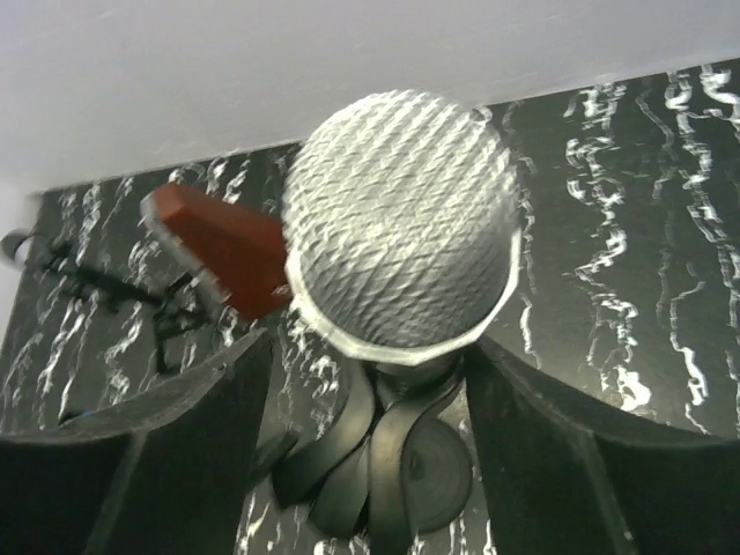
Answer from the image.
### Which side of the fingers is the mic @ x=401, y=231 on, and how far over (meters)? No need to be exact.
0.01 metres to the right

### how far from the round-footed stand @ x=389, y=473 are the gripper tips right now
[A] 0.08 metres [B] 0.04 metres
[B]

